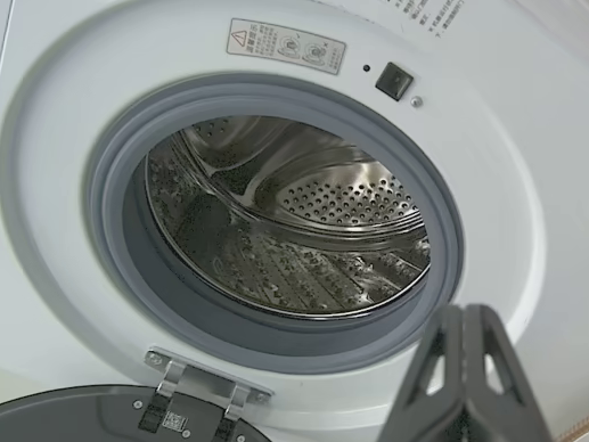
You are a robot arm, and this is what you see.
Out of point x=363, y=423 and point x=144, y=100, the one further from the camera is point x=363, y=423.
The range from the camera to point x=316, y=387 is 65.8 centimeters.
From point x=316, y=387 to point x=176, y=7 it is 41.6 centimeters.
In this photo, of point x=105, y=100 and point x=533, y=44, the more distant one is point x=105, y=100.
